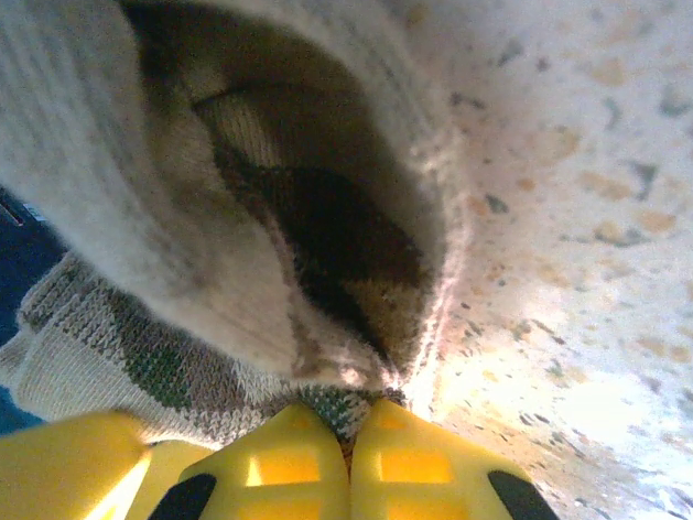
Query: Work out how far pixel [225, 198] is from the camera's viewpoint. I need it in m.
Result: In camera coordinates, pixel [225, 198] has a depth of 0.067 m.
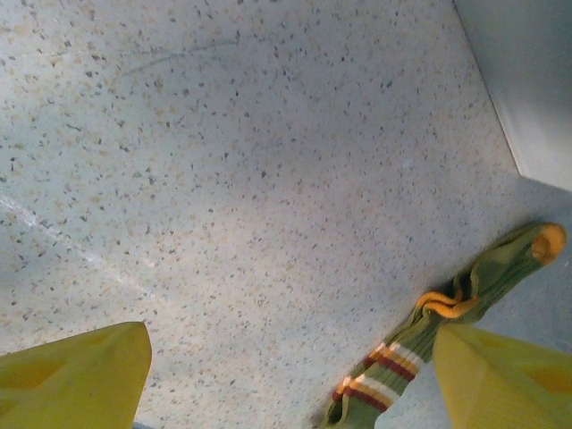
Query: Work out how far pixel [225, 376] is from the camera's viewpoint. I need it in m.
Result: In camera coordinates, pixel [225, 376] has a depth of 0.276 m.
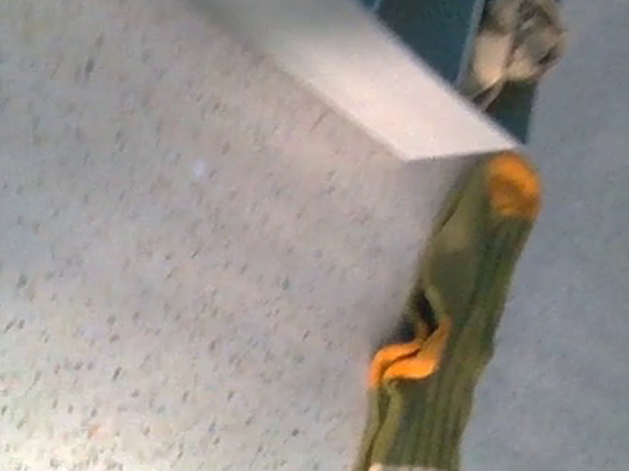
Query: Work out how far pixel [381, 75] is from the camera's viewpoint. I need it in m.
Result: In camera coordinates, pixel [381, 75] has a depth of 0.349 m.
